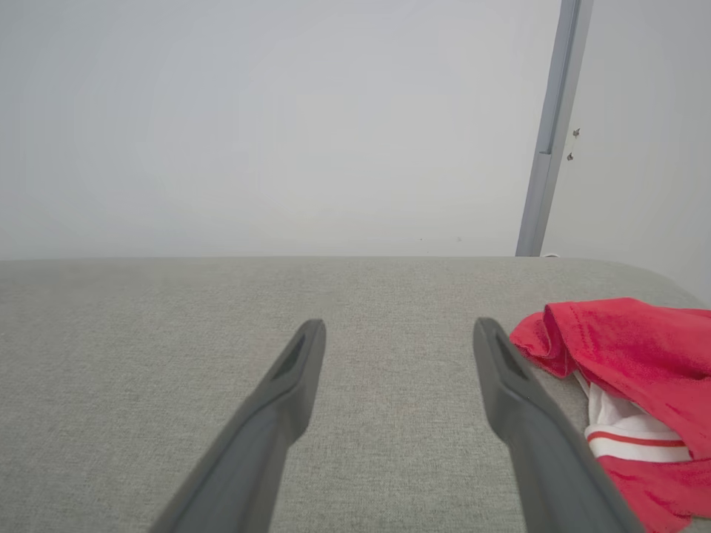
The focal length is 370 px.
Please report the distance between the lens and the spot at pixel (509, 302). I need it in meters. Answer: Approximately 0.342m
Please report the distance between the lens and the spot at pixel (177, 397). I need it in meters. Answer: Approximately 0.258m
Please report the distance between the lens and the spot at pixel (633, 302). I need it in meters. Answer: Approximately 0.224m
